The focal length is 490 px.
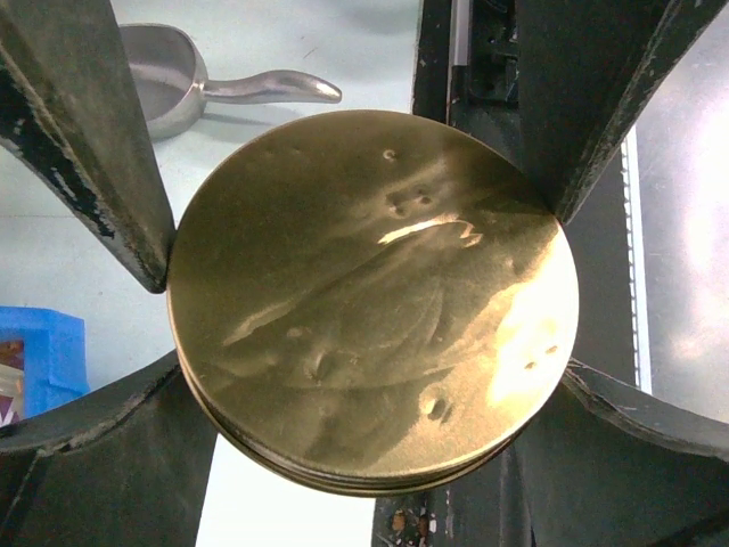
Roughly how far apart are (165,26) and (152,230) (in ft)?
1.01

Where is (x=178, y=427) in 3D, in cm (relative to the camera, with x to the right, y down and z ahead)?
(-3.6, 3.0, 9.5)

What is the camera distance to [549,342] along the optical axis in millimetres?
91

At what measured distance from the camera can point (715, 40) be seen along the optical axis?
355 mm

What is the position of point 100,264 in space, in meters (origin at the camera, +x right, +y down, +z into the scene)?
(-0.177, -0.006, 0.333)

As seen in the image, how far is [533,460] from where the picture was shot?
0.363 feet

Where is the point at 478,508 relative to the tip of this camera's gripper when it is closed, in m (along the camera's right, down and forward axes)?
(0.064, 0.117, 0.128)

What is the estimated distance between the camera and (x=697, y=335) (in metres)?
0.29

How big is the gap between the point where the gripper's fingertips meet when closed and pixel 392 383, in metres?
0.06

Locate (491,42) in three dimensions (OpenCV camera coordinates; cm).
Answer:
(9.4, -17.0, 35.7)

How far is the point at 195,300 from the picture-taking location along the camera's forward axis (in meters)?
0.09

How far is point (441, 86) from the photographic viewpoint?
372mm

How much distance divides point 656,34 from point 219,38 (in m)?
0.38

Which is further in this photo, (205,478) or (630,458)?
(205,478)

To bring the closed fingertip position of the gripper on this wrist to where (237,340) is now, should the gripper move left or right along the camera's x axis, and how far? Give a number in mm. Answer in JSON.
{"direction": "left", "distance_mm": 25}

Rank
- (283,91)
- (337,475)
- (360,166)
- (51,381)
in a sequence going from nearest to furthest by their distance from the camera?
1. (337,475)
2. (360,166)
3. (51,381)
4. (283,91)

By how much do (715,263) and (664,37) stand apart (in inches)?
11.75

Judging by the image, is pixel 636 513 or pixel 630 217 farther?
pixel 630 217

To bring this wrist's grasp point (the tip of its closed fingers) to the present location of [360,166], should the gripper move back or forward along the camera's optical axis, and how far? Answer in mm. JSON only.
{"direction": "back", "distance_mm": 42}

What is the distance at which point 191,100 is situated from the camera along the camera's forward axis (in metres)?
0.33

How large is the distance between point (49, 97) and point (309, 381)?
5.6cm

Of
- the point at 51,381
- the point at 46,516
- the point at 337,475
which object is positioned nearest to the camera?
the point at 46,516

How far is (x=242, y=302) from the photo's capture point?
9.3 cm

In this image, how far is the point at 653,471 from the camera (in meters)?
0.06

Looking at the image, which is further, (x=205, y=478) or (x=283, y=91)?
(x=283, y=91)
